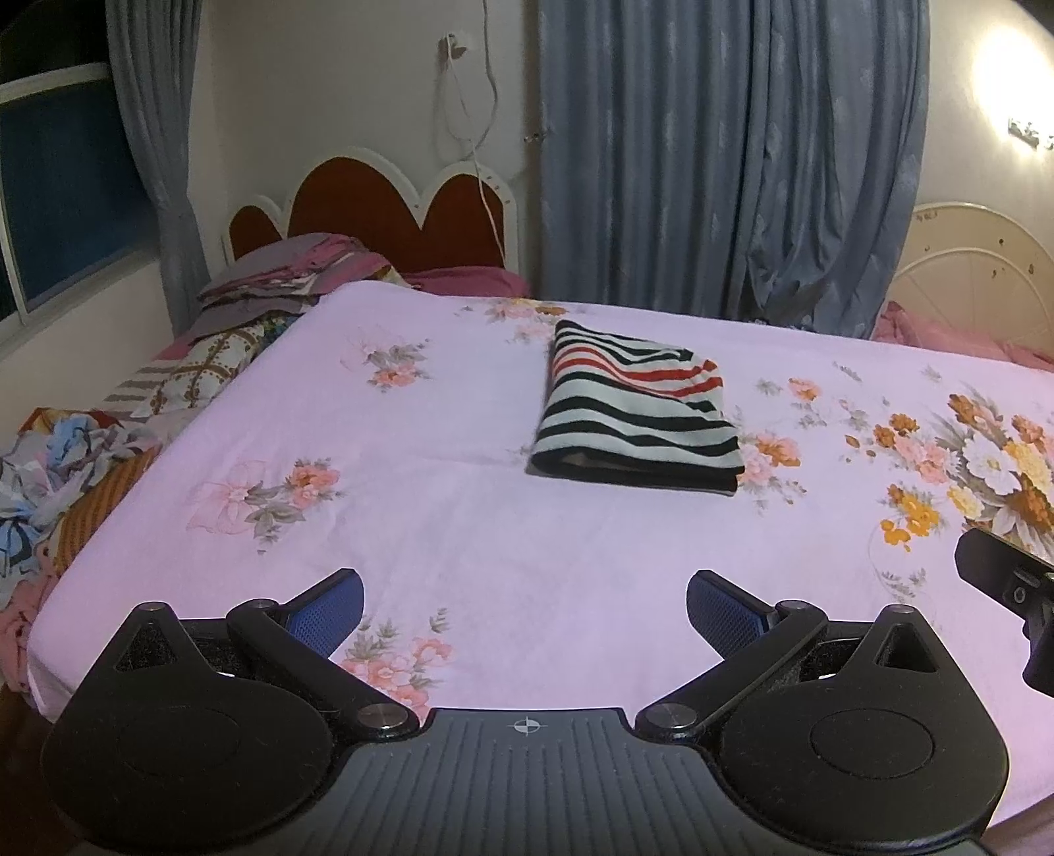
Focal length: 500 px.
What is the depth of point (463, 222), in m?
1.767
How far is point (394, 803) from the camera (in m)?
0.046
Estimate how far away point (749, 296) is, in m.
1.720
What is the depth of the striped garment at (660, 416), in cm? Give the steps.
Real size ≈ 21.2 cm
Edges: (549, 395), (735, 431)
Size in the image = √((735 − 549)² + (431 − 395)²) = 189 px
Distance = focal length × real size ÷ size in the image = 500 × 21.2 ÷ 189 = 56.1 cm
